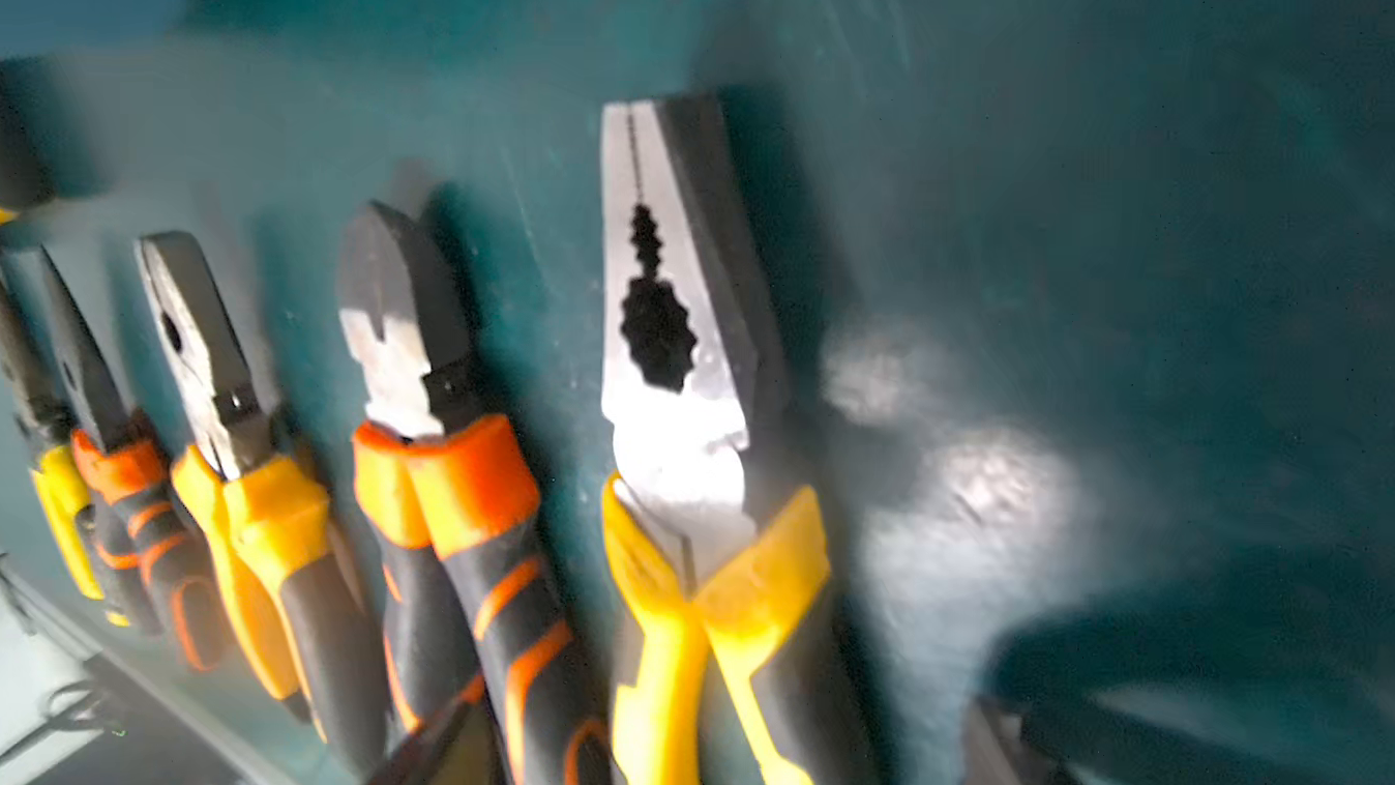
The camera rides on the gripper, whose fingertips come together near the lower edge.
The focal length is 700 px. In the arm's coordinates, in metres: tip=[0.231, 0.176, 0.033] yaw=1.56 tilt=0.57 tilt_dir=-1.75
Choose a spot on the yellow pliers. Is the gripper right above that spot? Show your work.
Yellow pliers: pixel (687, 397)
Where the gripper would land: (733, 717)
Gap right in the picture ≈ -0.006 m
Gap up in the picture ≈ 0.046 m
Picture right, in the arm's axes = (cos(yaw), sin(yaw)) = (cos(1.56), sin(1.56)) = (0.011, 1.000)
Picture up, in the arm's axes = (-sin(yaw), cos(yaw)) = (-1.000, 0.011)
Move = gap right × picture right + gap up × picture up = -0.006 × (0.011, 1.000) + 0.046 × (-1.000, 0.011) = (-0.046, -0.005) m
Target = tip + move = (0.231, 0.176) + (-0.046, -0.005) = (0.185, 0.171) m
Distance to move = √((-0.046)² + (-0.005)²) = 0.046 m
Lined up (within 0.02 m)? 0.046 ≥ 0.02, so no
